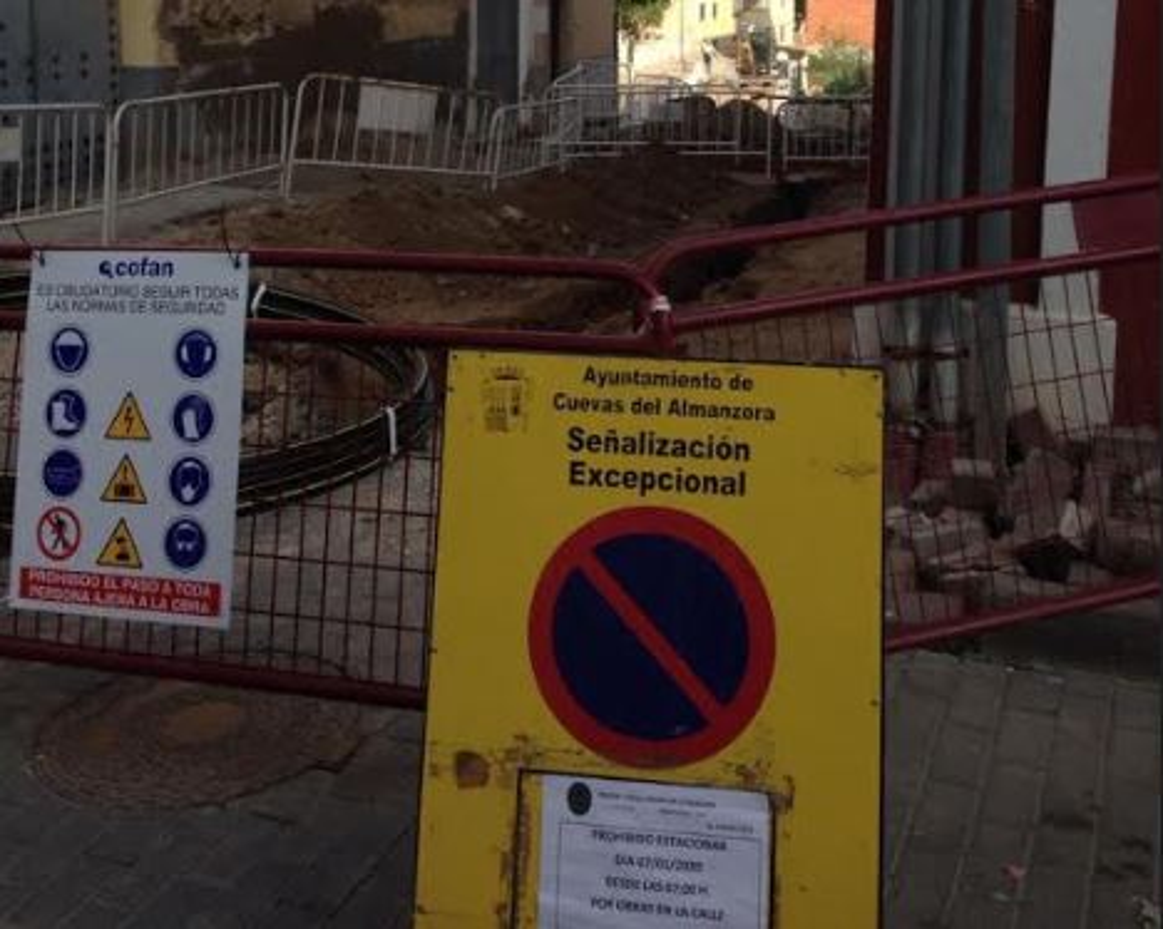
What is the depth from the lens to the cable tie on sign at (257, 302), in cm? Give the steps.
Edges: (263, 281), (251, 318)
Physical size across the line of sight ≈ 9.4 cm
Apparent size = √((263 - 251)² + (318 - 281)²) = 39 px
Focal length ≈ 1660 px
Distance from the camera = focal length · physical size / apparent size = 1660 · 9.4 / 39 = 400.1 cm
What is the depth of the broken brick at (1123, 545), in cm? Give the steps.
Edges: (1092, 542), (1162, 542)
Physical size across the line of sight ≈ 20.9 cm
Apparent size = 1162 - 1092 = 70 px
Distance from the camera = focal length · physical size / apparent size = 1660 · 20.9 / 70 = 495.6 cm
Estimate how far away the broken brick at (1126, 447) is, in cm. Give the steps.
Edges: (1092, 450), (1160, 450)
Physical size across the line of sight ≈ 21.9 cm
Apparent size = 1160 - 1092 = 68 px
Distance from the camera = focal length · physical size / apparent size = 1660 · 21.9 / 68 = 534.6 cm
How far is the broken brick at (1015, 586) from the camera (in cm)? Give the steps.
Edges: (975, 590), (1069, 586)
Physical size across the line of sight ≈ 27.3 cm
Apparent size = √((1069 - 975)² + (590 - 586)²) = 94 px
Distance from the camera = focal length · physical size / apparent size = 1660 · 27.3 / 94 = 482.1 cm
